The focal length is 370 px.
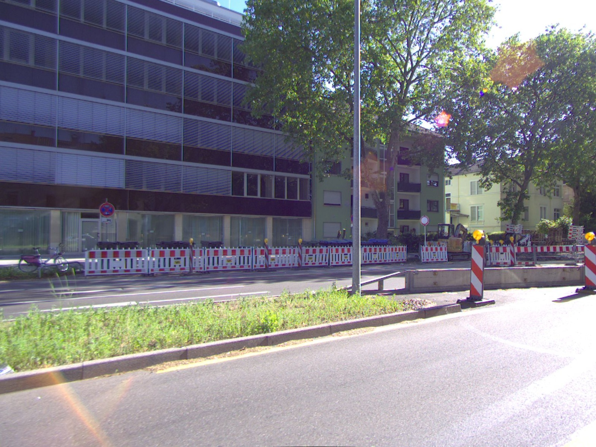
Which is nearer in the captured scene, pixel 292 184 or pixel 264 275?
pixel 264 275

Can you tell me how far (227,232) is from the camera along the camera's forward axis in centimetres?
2865

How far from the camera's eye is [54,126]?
22.8 meters

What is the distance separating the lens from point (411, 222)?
40.2 meters

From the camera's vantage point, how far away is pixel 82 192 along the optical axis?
23533 mm

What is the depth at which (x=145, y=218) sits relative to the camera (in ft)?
85.9

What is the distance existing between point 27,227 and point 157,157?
8497 millimetres

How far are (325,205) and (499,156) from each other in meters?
17.8

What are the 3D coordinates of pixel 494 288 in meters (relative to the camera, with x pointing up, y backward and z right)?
(-1.58, -8.94, 4.94)

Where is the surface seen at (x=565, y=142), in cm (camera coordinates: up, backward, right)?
(662, -3013, 2285)

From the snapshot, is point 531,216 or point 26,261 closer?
point 26,261

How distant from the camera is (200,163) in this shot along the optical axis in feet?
88.4

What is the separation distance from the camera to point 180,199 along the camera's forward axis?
2643cm

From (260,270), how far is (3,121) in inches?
692

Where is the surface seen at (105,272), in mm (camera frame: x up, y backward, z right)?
(-1865, -14814, -7514)

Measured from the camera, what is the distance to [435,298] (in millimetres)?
7617

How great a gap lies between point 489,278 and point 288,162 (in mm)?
23203

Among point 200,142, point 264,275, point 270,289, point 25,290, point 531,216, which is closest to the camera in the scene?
point 270,289

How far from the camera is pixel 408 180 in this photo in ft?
132

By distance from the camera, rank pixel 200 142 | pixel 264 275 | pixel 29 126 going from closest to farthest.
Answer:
pixel 264 275
pixel 29 126
pixel 200 142

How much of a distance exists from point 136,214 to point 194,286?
17.6 metres

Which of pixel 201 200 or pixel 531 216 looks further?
pixel 531 216

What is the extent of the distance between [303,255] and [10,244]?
17459 mm
